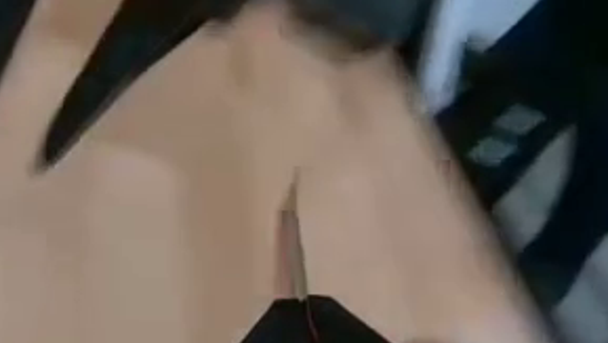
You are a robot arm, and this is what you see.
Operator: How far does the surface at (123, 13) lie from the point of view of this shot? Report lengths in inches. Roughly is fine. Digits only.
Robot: 8
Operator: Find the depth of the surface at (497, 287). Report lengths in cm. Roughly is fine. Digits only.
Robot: 46
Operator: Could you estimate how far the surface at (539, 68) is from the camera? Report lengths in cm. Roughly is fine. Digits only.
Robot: 85
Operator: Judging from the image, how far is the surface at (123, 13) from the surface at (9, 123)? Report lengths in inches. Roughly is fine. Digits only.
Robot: 7
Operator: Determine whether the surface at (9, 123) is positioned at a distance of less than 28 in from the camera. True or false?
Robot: true
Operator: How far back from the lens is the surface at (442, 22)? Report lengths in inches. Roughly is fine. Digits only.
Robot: 26
